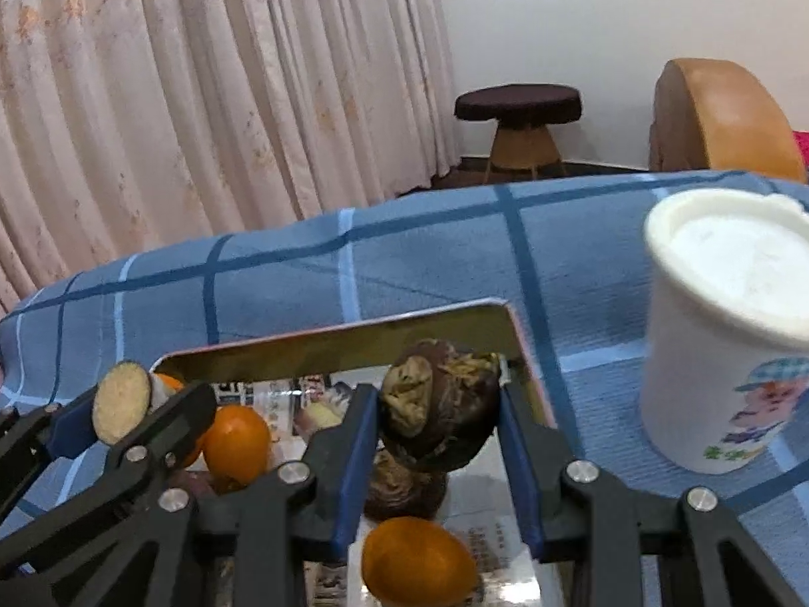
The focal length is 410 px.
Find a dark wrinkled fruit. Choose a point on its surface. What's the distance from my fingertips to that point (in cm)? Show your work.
Where the fingertips would meet: at (437, 405), depth ≈ 12.9 cm
Dark wrinkled fruit: at (441, 391), depth ≈ 10.9 cm
Ahead = object depth − fingertip depth = 10.9 − 12.9 = -2.0 cm
Right of the fingertips ≈ 0.1 cm
Down from the fingertips ≈ -1.0 cm
Straight-line distance = √(ahead² + right² + down²) = √((-2.0)² + 0.1² + (-1.0)²) = 2.2 cm
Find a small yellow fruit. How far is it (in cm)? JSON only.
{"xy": [415, 566], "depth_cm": 11.0}
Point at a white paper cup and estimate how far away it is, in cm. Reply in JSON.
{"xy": [759, 295], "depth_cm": 9.7}
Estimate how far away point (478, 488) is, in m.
0.158
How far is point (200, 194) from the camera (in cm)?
112.1
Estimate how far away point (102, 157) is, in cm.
79.1
